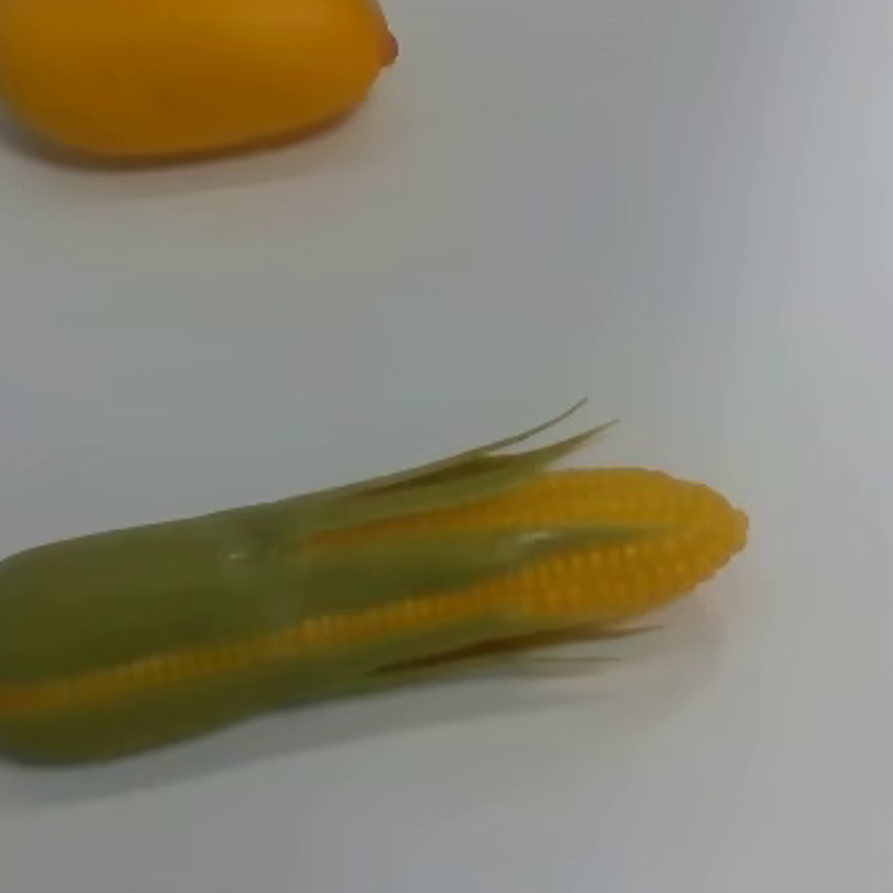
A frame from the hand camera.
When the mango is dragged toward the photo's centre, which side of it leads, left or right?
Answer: right
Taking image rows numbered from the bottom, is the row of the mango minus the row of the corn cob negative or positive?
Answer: positive
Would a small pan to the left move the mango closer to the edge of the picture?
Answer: no
